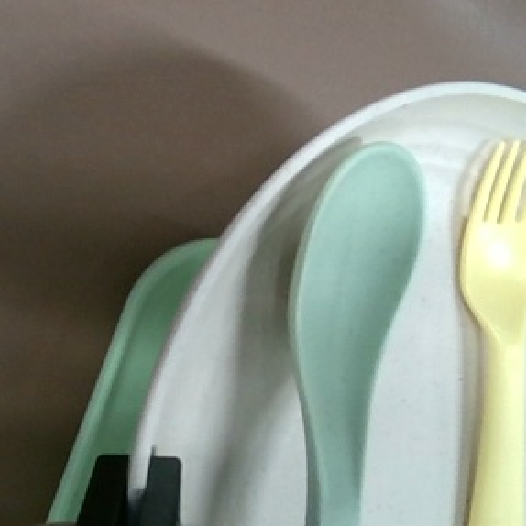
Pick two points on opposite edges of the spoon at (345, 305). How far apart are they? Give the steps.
Actual size ≈ 8.3 cm
Edge pixels: (308, 493), (379, 143)
Apparent size = sqrt((379 - 308)^2 + (493 - 143)^2) = 357 px
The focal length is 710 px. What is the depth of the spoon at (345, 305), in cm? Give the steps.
Depth = focal length * actual size / apparent size = 710 * 8.3 / 357 = 16.5 cm
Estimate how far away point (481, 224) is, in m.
0.194
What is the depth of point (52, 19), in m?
0.221
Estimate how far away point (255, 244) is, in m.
0.162
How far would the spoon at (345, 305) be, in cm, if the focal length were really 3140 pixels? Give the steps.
Depth = focal length * actual size / apparent size = 3140 * 8.3 / 357 = 73.0 cm
